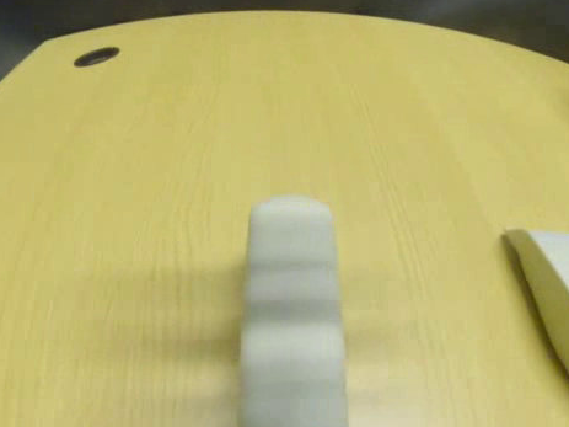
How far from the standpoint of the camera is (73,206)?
25.8 centimetres

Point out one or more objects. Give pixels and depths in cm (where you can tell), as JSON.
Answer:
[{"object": "desk", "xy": [58, 315], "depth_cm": 20.0}, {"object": "small broom", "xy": [291, 341]}]

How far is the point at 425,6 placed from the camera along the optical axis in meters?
0.510

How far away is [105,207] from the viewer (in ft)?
0.844

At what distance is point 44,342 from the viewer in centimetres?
18.7

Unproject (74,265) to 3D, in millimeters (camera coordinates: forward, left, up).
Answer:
(225, 134, -31)

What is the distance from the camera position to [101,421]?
0.522 feet

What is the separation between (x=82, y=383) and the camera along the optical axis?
0.173m

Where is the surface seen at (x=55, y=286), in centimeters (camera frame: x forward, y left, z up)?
(21.4, 14.4, -4.4)

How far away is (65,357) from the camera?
0.599ft

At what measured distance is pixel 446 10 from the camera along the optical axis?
1.677 feet
